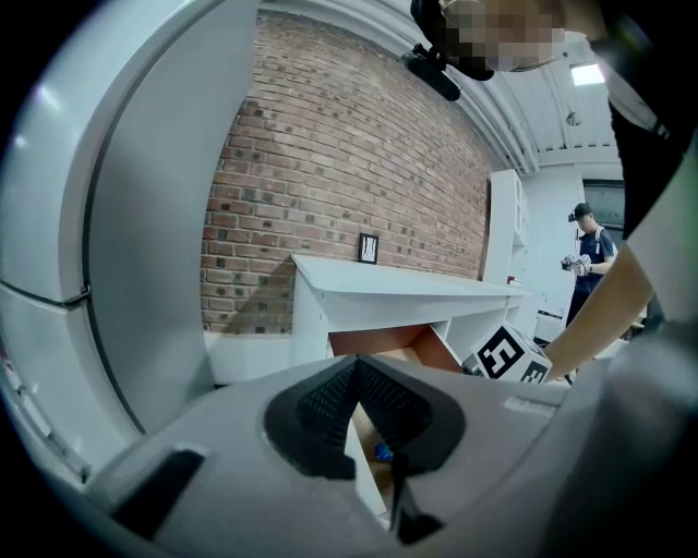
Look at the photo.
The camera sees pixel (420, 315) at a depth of 314 mm.
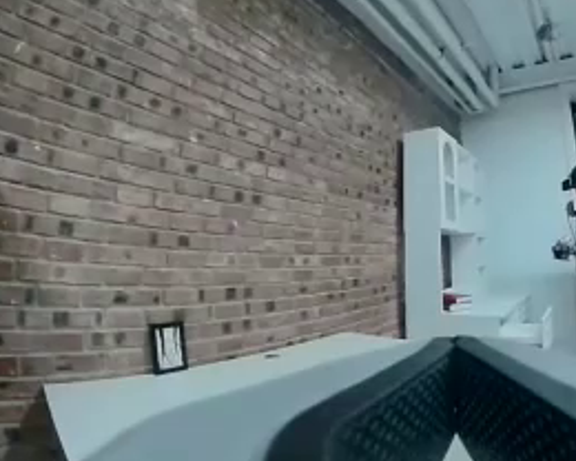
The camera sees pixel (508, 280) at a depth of 2439 mm.
